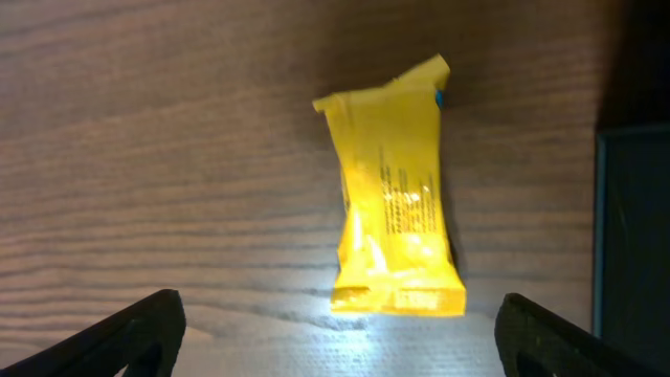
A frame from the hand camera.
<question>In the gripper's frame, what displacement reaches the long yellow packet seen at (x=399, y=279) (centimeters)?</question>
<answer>Right 3.0cm, then down 3.6cm, then forward 5.4cm</answer>
